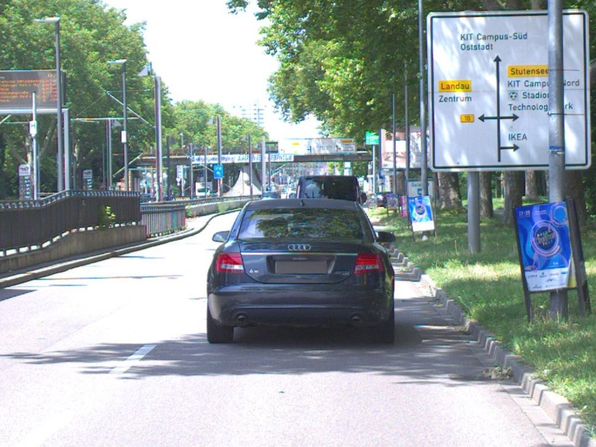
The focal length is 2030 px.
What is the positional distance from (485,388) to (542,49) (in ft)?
83.1

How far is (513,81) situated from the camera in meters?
41.3

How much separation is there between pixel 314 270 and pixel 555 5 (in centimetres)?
3027

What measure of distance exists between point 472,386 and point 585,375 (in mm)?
1345

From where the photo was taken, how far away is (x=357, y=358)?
19.3 meters

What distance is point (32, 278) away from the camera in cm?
3408

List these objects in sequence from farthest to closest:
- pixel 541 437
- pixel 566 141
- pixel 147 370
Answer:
1. pixel 566 141
2. pixel 147 370
3. pixel 541 437

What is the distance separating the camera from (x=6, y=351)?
20.0 m

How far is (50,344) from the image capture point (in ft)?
68.8

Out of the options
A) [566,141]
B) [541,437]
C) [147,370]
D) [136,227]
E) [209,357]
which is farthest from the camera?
[136,227]

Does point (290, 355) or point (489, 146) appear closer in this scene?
point (290, 355)

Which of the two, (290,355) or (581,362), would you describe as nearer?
(581,362)

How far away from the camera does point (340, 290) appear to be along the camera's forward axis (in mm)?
18573

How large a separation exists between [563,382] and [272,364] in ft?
13.5

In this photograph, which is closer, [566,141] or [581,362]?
[581,362]

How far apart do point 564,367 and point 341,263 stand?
3235 millimetres

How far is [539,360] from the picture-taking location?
16.5 m

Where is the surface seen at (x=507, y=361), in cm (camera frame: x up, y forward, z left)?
(-129, 1905, -197)

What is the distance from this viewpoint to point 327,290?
18.6 m

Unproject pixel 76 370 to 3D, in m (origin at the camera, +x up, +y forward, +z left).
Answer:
(-1.28, 17.85, 1.94)

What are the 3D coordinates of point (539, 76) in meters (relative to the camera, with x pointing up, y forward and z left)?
(2.98, 41.19, -4.90)

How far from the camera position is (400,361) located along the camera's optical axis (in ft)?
62.1

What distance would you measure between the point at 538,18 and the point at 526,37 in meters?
0.46
